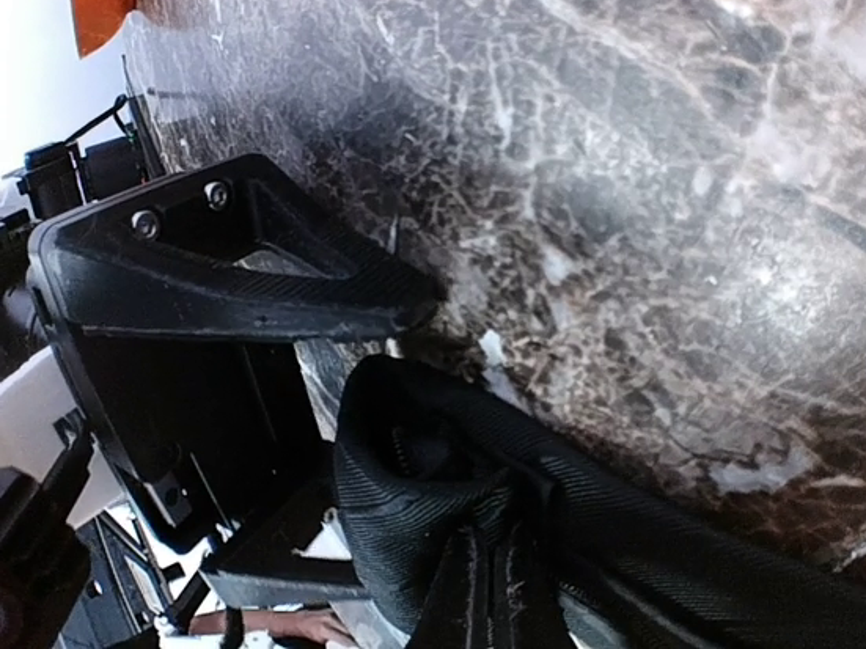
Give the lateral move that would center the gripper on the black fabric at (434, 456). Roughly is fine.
Left by 1 centimeter.
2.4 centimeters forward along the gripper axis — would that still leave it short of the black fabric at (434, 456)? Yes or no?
No.
